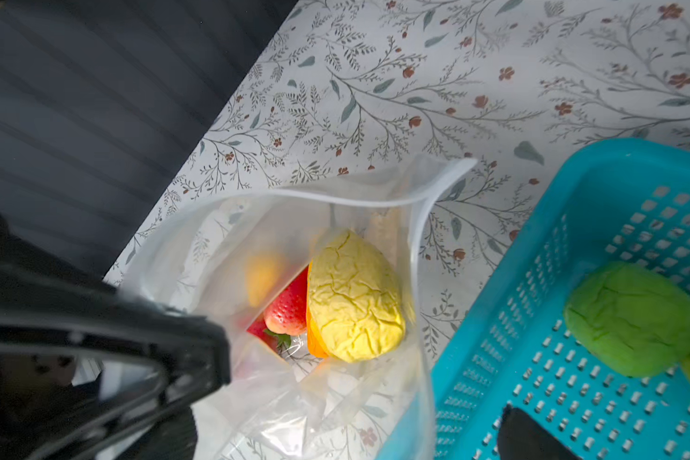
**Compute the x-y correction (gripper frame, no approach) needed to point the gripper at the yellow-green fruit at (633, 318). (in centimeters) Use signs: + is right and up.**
[17.9, -3.8]

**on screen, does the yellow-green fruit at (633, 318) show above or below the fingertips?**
above

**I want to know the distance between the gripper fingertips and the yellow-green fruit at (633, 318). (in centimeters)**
20.4

